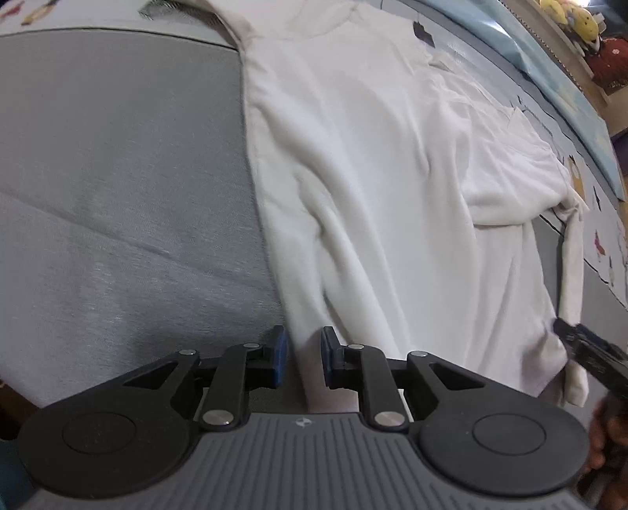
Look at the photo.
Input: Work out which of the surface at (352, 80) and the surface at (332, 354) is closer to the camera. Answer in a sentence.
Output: The surface at (332, 354) is closer to the camera.
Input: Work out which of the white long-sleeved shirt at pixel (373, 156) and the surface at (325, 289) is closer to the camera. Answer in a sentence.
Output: The surface at (325, 289) is closer to the camera.
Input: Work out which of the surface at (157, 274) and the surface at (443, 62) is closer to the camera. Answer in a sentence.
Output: The surface at (157, 274) is closer to the camera.
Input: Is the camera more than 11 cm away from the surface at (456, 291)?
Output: yes
